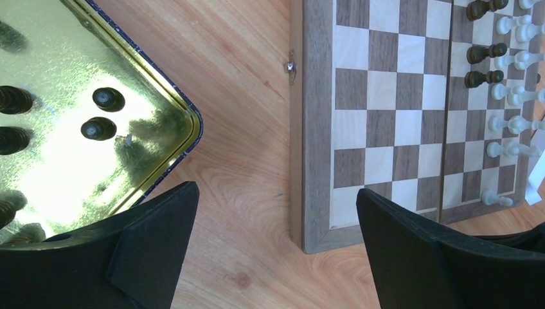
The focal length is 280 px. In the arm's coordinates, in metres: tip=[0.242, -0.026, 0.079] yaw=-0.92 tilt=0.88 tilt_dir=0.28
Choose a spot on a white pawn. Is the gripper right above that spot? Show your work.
White pawn: pixel (491, 197)
Going straight down, the gripper lands at: (240, 174)
Error right in the image ≈ 0.257 m
Error up in the image ≈ -0.029 m
Image right, in the arm's axes = (cos(yaw), sin(yaw)) = (cos(-0.92), sin(-0.92)) = (0.606, -0.796)
Image up, in the arm's axes = (-sin(yaw), cos(yaw)) = (0.796, 0.606)
Move = error right · image right + error up · image up = 0.257 · (0.606, -0.796) + (-0.029) · (0.796, 0.606) = (0.133, -0.222) m
New position = tip + move = (0.242, -0.026) + (0.133, -0.222) = (0.375, -0.248) m
Length of the move = √(0.133² + (-0.222)²) = 0.259 m
Lined up (within 0.02 m)? 0.259 ≥ 0.02, so no
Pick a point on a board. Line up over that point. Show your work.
Board: pixel (377, 93)
Going straight down, the gripper lands at: (240, 174)
Error right in the image ≈ 0.105 m
Error up in the image ≈ 0.066 m
Image right, in the arm's axes = (cos(yaw), sin(yaw)) = (cos(-0.92), sin(-0.92)) = (0.606, -0.796)
Image up, in the arm's axes = (-sin(yaw), cos(yaw)) = (0.796, 0.606)
Move = error right · image right + error up · image up = 0.105 · (0.606, -0.796) + 0.066 · (0.796, 0.606) = (0.116, -0.044) m
New position = tip + move = (0.242, -0.026) + (0.116, -0.044) = (0.358, -0.070) m
Length of the move = √(0.116² + (-0.044)²) = 0.124 m
Lined up before the move (within 0.02 m)? 0.124 ≥ 0.02, so no
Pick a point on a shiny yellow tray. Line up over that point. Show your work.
Shiny yellow tray: pixel (76, 178)
Going straight down, the gripper lands at: (240, 174)
Error right in the image ≈ -0.107 m
Error up in the image ≈ 0.001 m
Image right, in the arm's axes = (cos(yaw), sin(yaw)) = (cos(-0.92), sin(-0.92)) = (0.606, -0.796)
Image up, in the arm's axes = (-sin(yaw), cos(yaw)) = (0.796, 0.606)
Move = error right · image right + error up · image up = -0.107 · (0.606, -0.796) + 0.001 · (0.796, 0.606) = (-0.064, 0.086) m
New position = tip + move = (0.242, -0.026) + (-0.064, 0.086) = (0.178, 0.060) m
Length of the move = √((-0.064)² + 0.086²) = 0.107 m
Lined up before the move (within 0.02 m)? 0.107 ≥ 0.02, so no
